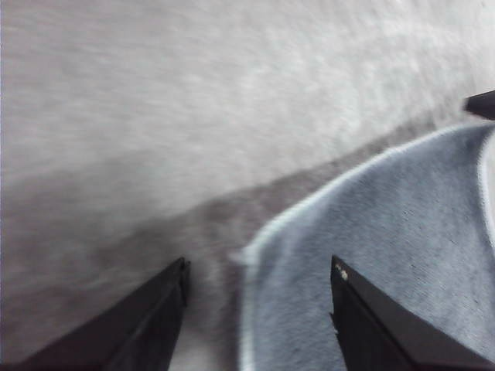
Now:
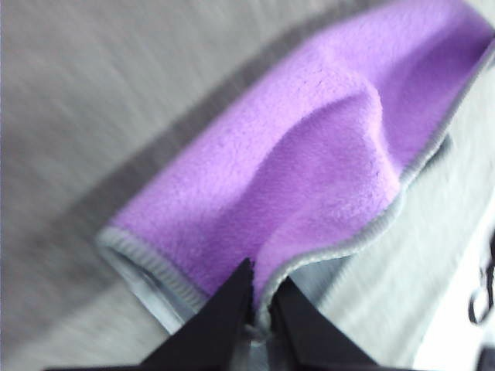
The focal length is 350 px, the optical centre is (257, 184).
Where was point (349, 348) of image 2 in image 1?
on the gripper
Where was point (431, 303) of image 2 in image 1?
out of view
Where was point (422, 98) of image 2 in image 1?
out of view
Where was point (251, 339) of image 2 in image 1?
on the gripper
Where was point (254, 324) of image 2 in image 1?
on the gripper
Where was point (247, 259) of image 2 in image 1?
on the gripper
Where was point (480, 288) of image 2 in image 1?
out of view
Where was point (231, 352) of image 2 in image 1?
on the gripper
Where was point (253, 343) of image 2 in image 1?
on the gripper
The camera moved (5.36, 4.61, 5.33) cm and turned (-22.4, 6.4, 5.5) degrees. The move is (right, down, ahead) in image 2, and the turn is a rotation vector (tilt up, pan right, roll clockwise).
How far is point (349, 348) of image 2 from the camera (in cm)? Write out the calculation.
Match in image 1: it moves with the camera, so can't triangulate
Depth ≈ 7.3 cm
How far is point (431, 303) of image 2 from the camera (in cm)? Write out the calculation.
Match in image 1: out of view, so can't triangulate
Depth ≈ 33.2 cm
